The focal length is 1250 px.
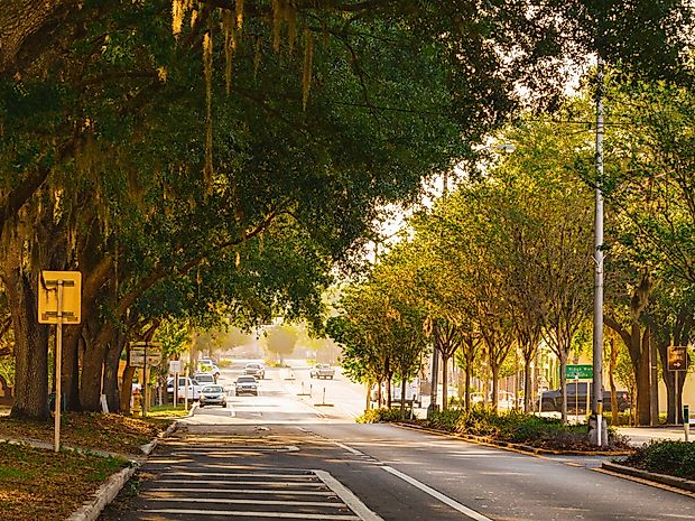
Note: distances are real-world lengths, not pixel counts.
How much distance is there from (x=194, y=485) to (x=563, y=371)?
16.8 m

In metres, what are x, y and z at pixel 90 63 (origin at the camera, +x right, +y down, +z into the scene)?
(-3.91, -3.00, 19.10)

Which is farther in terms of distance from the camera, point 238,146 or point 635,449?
point 635,449

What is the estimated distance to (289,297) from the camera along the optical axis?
3886 centimetres

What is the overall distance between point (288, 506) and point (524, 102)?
633 cm

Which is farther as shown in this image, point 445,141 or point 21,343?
point 21,343

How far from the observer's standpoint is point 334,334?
58.6 m

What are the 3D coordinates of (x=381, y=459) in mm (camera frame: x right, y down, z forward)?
(710, 4144, 26041)

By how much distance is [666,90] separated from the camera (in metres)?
20.5

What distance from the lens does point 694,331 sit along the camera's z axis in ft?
177

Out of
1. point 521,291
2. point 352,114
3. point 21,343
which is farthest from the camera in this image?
point 521,291

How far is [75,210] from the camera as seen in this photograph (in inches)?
993

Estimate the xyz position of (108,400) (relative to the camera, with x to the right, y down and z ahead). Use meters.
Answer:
(-8.83, 5.17, 46.37)

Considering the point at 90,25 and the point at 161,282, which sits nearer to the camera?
the point at 90,25

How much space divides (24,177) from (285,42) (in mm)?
5460

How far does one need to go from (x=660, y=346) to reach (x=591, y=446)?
2603 cm

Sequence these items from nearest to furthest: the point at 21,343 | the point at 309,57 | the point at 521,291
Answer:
the point at 309,57
the point at 21,343
the point at 521,291

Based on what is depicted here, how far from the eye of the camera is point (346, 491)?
58.8 feet

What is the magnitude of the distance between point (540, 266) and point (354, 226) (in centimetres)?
1262

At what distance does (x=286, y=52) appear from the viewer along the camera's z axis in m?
18.2

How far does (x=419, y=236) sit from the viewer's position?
4326 cm

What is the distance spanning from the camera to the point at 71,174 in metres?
20.0

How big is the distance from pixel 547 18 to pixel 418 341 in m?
42.9
